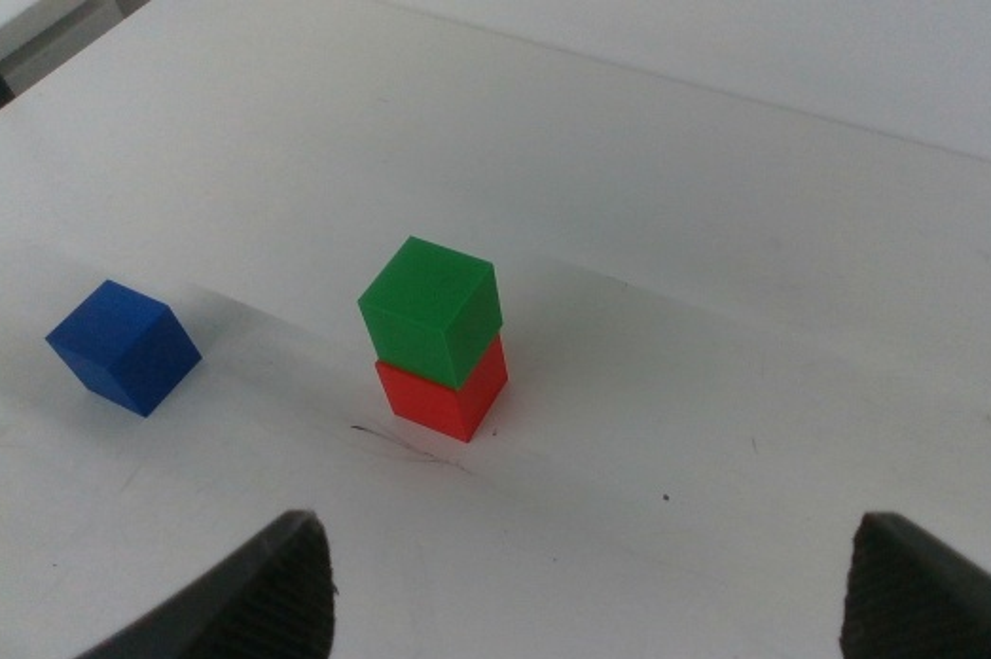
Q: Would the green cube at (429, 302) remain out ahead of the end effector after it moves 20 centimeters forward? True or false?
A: True
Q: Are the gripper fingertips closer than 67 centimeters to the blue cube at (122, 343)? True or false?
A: True
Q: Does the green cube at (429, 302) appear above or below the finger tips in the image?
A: Above
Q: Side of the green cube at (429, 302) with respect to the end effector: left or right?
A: left
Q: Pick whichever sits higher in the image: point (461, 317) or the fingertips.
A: Point (461, 317)
